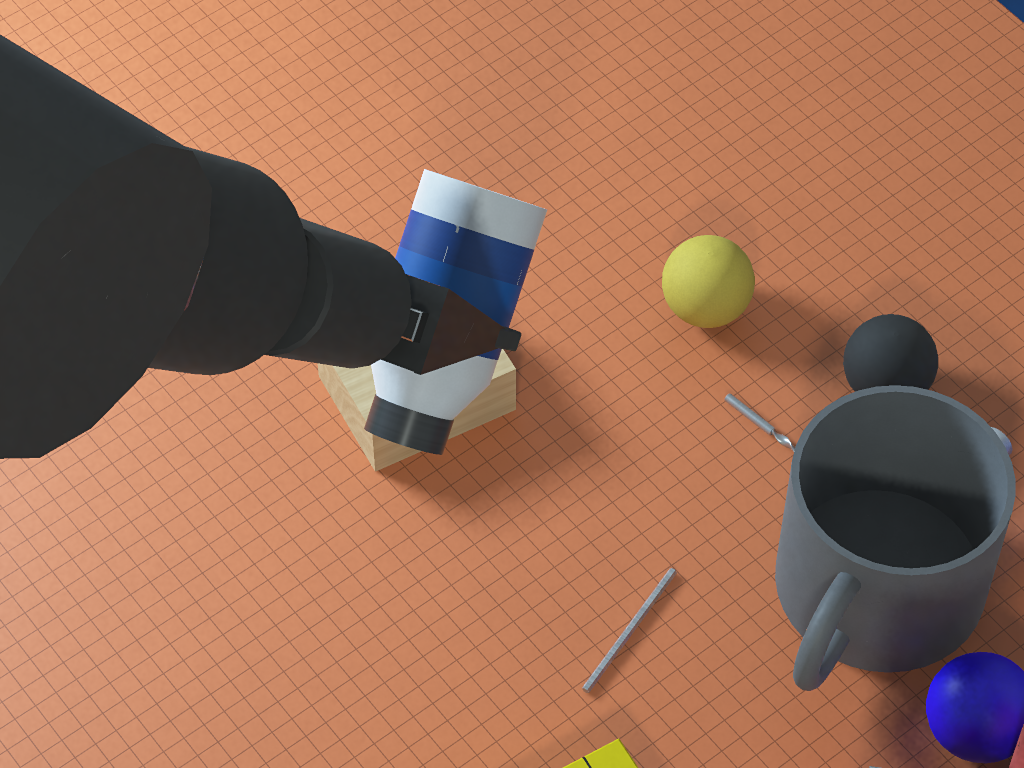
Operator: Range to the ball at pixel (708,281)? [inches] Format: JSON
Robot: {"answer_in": 44.9}
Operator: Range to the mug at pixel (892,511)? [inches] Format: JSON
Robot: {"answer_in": 43.9}
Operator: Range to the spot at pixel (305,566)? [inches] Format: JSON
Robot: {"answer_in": 43.5}
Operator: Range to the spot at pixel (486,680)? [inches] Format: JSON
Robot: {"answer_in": 42.3}
